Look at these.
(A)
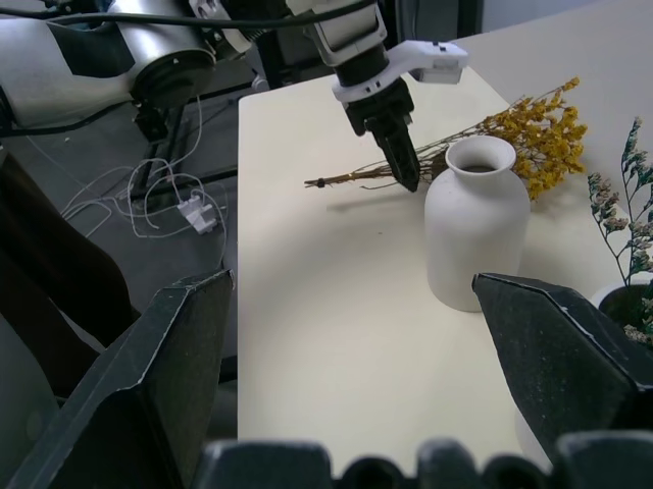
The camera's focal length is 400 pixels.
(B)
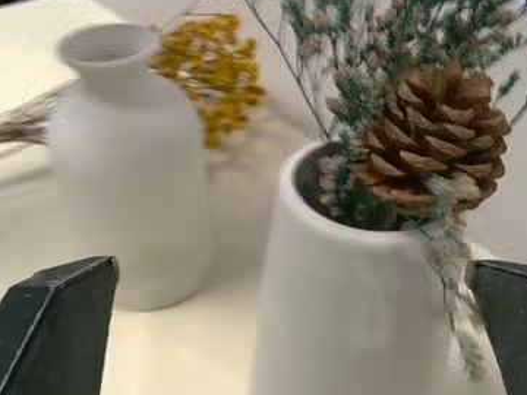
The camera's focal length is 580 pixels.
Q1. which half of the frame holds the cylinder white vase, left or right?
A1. left

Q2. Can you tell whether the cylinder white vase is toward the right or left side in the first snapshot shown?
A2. right

